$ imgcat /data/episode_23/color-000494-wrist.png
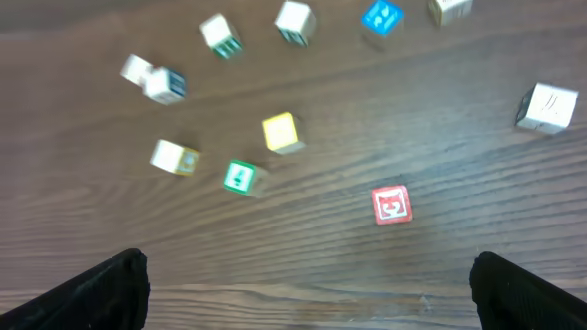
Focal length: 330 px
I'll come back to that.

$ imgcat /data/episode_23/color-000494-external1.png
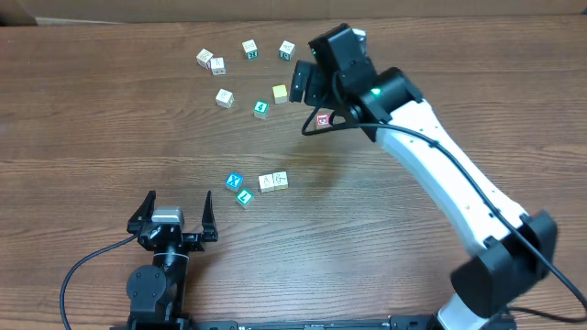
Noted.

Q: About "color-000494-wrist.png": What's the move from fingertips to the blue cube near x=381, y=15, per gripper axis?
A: Right by 6.0 cm / up by 5.9 cm / forward by 26.4 cm.
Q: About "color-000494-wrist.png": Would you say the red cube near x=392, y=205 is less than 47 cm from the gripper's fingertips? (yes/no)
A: Yes.
